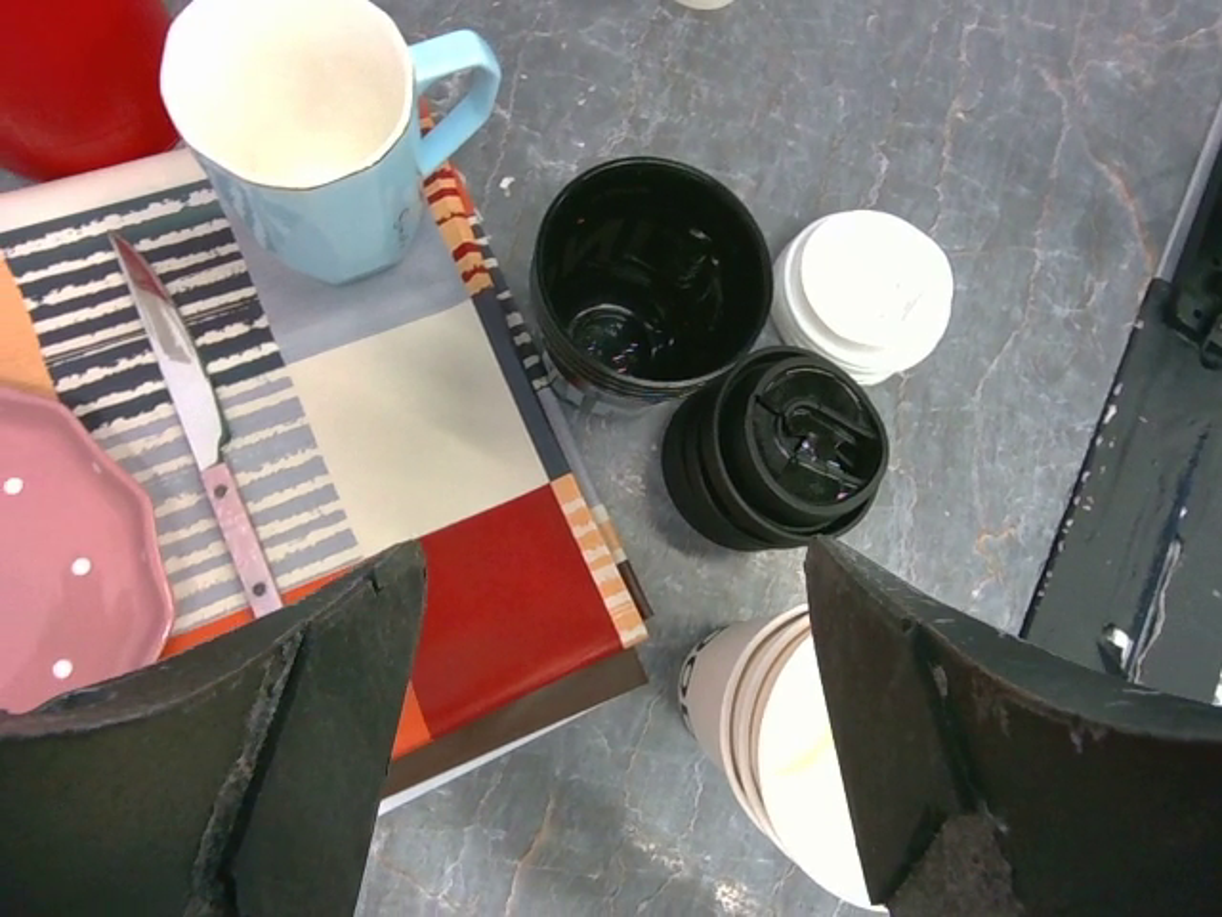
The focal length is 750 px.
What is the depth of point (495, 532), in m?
0.348
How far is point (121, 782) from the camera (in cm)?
6.1
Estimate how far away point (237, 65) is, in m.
0.267
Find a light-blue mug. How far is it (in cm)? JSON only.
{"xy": [291, 96], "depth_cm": 26.5}
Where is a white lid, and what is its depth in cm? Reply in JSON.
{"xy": [795, 755], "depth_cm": 21.7}
